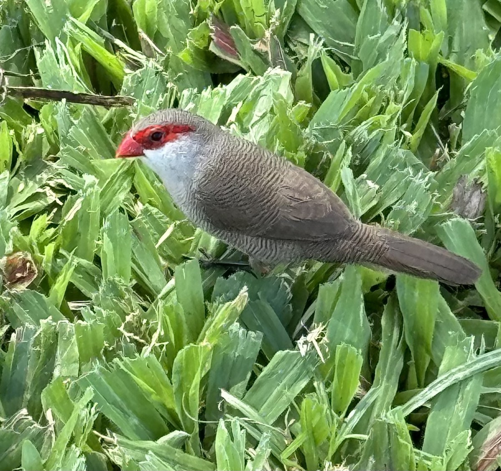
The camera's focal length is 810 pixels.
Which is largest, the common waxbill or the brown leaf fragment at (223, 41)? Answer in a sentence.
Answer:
When the common waxbill is compared to the brown leaf fragment at (223, 41), the one with the greater longest dimension is the common waxbill.
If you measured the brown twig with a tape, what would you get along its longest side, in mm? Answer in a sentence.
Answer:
End to end, the brown twig spans about 37 millimetres.
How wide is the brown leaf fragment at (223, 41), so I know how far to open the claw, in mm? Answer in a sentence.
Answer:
The width across the brown leaf fragment at (223, 41) works out to 8 millimetres.
